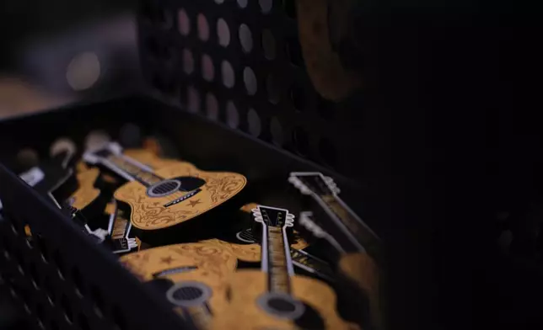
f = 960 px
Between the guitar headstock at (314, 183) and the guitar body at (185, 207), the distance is 32 millimeters.
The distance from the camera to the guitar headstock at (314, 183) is 239 millimeters.
